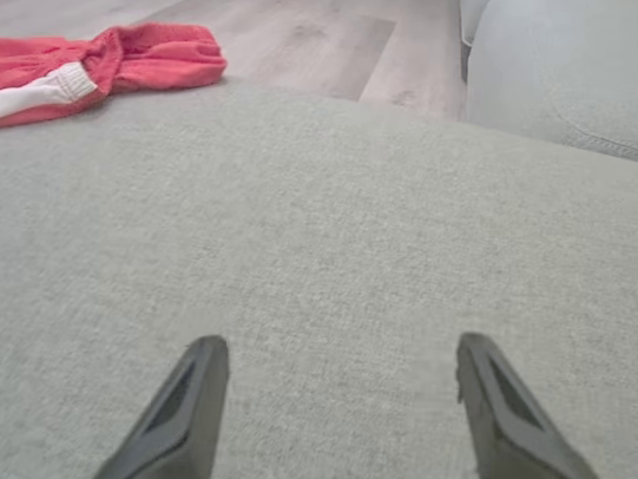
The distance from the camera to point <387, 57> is 1891mm.
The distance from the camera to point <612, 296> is 262mm.
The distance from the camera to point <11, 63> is 384mm.
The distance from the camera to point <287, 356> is 212mm.
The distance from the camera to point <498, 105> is 862mm.
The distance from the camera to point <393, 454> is 184mm.
